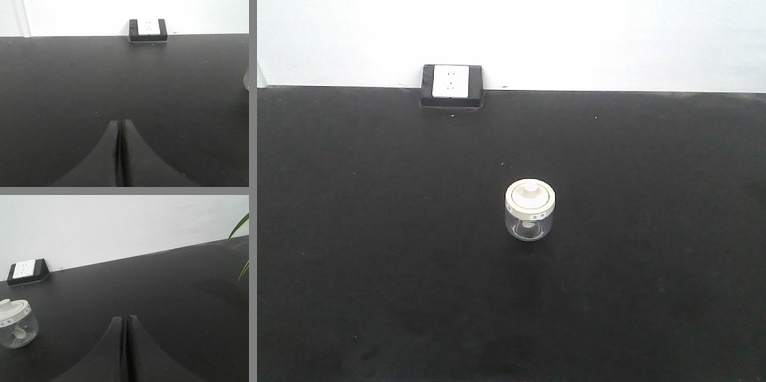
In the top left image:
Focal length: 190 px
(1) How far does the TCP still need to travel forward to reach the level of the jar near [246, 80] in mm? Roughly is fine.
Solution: 293
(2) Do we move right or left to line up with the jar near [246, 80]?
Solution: right
